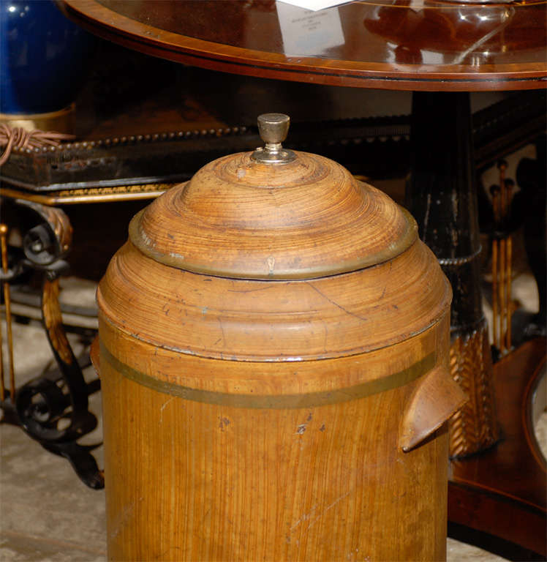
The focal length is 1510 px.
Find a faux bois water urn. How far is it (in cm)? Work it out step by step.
Location: (276, 370)
Edges: (265, 118), (284, 557)
Size in the image = sqrt((284 - 265)^2 + (557 - 118)^2) = 439 px
Physical size: about 38.2 cm
Distance from the camera = focal length * physical size / size in the image = 1510 * 38.2 / 439 = 131.4 cm
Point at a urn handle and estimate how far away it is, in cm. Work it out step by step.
Location: (430, 407)
Edges: (401, 448), (450, 376)
Size in the image = sqrt((450 - 401)^2 + (448 - 376)^2) = 87 px
Physical size: about 7.6 cm
Distance from the camera = focal length * physical size / size in the image = 1510 * 7.6 / 87 = 131.9 cm
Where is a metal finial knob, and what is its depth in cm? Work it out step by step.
Location: (273, 139)
Edges: (273, 113), (273, 163)
Size in the image = 163 - 113 = 50 px
Physical size: about 4.5 cm
Distance from the camera = focal length * physical size / size in the image = 1510 * 4.5 / 50 = 135.9 cm
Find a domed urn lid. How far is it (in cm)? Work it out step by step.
Location: (272, 216)
Edges: (131, 221), (410, 216)
Size in the image = sqrt((410 - 131)^2 + (221 - 216)^2) = 279 px
Physical size: about 24.3 cm
Distance from the camera = focal length * physical size / size in the image = 1510 * 24.3 / 279 = 131.5 cm
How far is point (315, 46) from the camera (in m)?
1.513
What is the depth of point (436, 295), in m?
1.354
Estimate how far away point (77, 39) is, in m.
2.015
